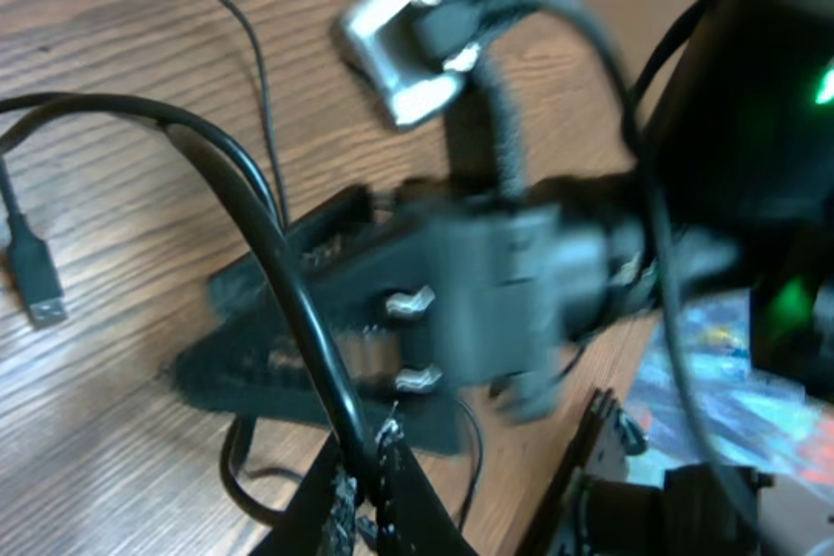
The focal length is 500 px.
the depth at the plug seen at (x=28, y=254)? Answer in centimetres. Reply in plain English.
The camera sees the plug seen at (x=28, y=254) at a depth of 21.2 centimetres.

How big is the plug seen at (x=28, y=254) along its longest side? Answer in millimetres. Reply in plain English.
In the real world, the longest dimension of the plug seen at (x=28, y=254) is about 49 millimetres.

